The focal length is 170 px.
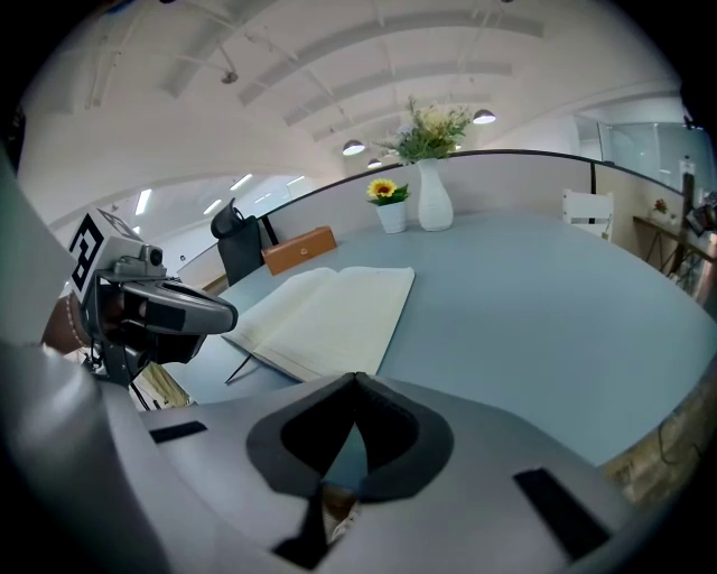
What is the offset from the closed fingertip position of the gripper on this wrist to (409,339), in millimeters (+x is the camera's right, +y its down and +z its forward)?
(54, -9, 42)

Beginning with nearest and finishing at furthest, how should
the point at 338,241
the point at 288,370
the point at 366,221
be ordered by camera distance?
the point at 288,370, the point at 338,241, the point at 366,221

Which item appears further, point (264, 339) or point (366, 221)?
point (366, 221)

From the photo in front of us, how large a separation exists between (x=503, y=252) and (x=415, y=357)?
25.7cm

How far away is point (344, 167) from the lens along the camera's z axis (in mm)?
4884

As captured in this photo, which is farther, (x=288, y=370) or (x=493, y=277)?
(x=493, y=277)

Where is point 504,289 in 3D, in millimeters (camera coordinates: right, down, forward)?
(171, -2, 161)

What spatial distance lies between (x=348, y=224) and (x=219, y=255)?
1071mm

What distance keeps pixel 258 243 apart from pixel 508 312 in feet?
3.071

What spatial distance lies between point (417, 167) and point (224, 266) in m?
1.227

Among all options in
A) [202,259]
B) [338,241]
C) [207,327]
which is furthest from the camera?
[202,259]

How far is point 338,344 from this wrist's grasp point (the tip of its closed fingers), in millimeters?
61

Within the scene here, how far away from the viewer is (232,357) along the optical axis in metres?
0.191

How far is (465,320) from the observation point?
0.146 metres

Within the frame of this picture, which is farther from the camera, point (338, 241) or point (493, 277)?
point (338, 241)

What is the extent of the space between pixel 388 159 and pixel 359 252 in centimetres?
584.5

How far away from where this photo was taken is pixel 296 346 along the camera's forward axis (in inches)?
6.90

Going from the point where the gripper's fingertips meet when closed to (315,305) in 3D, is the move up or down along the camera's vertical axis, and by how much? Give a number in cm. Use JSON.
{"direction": "up", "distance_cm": 3.2}

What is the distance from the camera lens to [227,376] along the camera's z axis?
0.526 ft

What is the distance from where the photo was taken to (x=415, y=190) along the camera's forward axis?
2.028 ft

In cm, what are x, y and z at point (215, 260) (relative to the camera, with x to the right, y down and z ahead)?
(-114.3, -24.6, 111.4)

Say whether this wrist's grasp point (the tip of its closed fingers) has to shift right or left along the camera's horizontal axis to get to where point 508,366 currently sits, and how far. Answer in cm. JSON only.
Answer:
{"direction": "right", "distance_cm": 11.6}

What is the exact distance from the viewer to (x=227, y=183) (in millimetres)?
3527

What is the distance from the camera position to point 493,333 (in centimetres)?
12.2

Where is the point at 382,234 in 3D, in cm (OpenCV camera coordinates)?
(8.3, -19.1, 55.5)

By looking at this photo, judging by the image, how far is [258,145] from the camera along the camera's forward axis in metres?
2.453

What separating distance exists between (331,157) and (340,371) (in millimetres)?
6194
